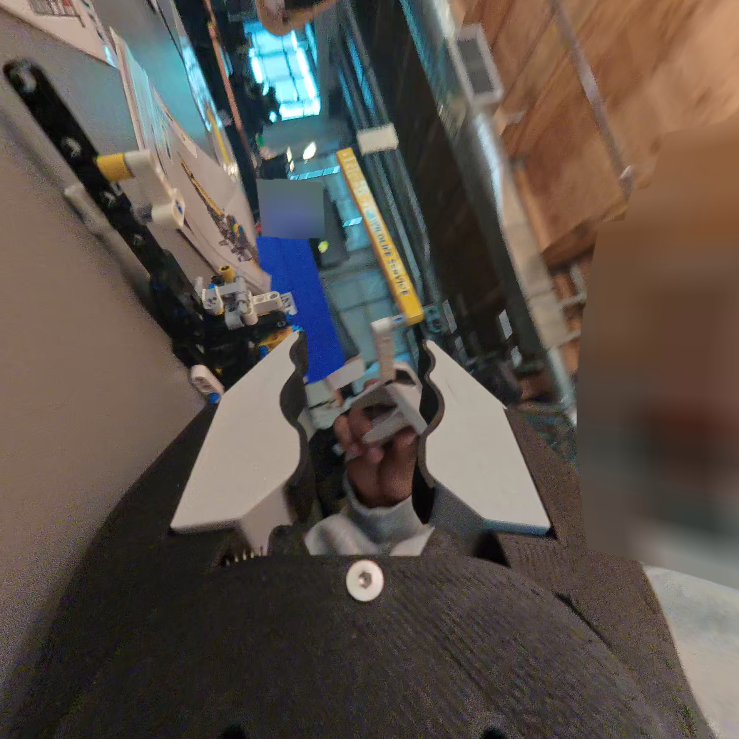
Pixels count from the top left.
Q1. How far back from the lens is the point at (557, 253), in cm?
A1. 286.7 centimetres

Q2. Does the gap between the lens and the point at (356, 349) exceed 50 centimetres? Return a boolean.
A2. true

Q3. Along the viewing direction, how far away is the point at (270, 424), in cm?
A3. 8.6 centimetres

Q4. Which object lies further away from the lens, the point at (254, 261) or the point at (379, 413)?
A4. the point at (254, 261)

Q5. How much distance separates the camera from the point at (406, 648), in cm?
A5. 4.3 centimetres

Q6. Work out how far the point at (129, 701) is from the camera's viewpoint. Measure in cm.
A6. 3.9 centimetres

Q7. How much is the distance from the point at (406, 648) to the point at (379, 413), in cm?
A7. 25.4 centimetres

